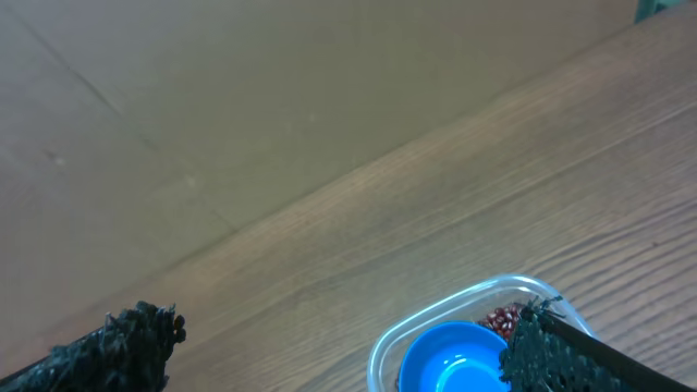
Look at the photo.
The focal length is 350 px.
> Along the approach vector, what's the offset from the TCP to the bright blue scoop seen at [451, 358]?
0.135 m
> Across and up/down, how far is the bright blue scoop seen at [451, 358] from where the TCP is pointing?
0.086 m right and 0.172 m down
